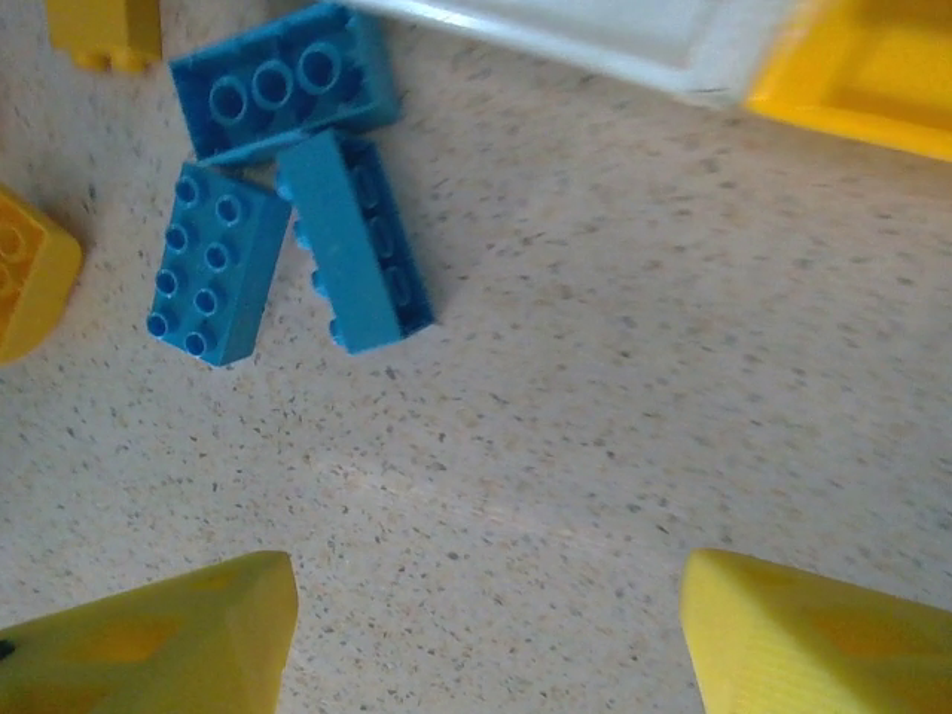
<question>Which gripper side, right or left, should face the blue brick near x=308, y=73 for a sideways push, as the camera sees it?</question>
<answer>left</answer>
<question>Suppose the gripper grabbed at its current spot and missed the blue brick near x=308, y=73; from the camera's view, was the miss to the left or right of the blue brick near x=308, y=73?</question>
<answer>right</answer>
<question>Is the pixel column number of the light blue lego near x=332, y=174 lower than that of the image's centre column?</question>
<answer>yes</answer>
